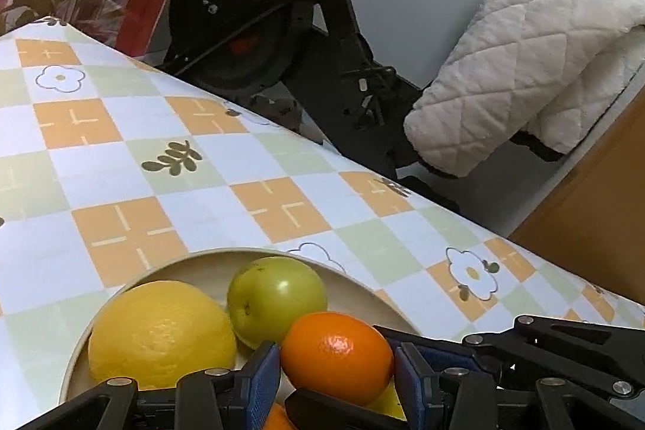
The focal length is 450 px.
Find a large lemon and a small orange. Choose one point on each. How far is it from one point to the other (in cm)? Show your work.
Large lemon: pixel (162, 330), depth ≈ 13.8 cm
Small orange: pixel (333, 354), depth ≈ 14.5 cm
Gap in the image plane ≈ 5.8 cm
Depth gap = 14.5 - 13.8 = 0.7 cm
Distance = √(gap in the image plane² + depth gap²) = √(5.8² + 0.7²) = 5.8 cm
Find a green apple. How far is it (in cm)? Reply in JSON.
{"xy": [274, 290], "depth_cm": 19.1}
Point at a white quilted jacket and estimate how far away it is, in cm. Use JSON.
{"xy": [561, 32], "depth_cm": 57.6}
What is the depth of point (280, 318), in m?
0.189
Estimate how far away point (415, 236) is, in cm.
35.7
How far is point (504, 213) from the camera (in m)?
1.020
